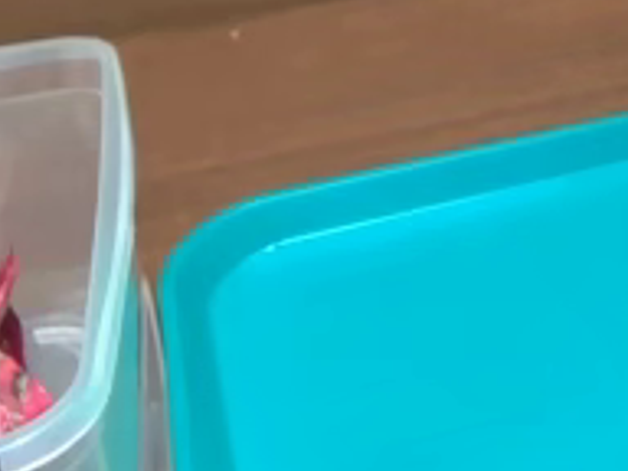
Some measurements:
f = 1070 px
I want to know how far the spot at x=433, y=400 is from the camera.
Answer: 338 mm
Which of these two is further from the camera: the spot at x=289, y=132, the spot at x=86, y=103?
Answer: the spot at x=289, y=132
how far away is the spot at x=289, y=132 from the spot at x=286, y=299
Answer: 126 mm
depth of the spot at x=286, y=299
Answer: 391 mm
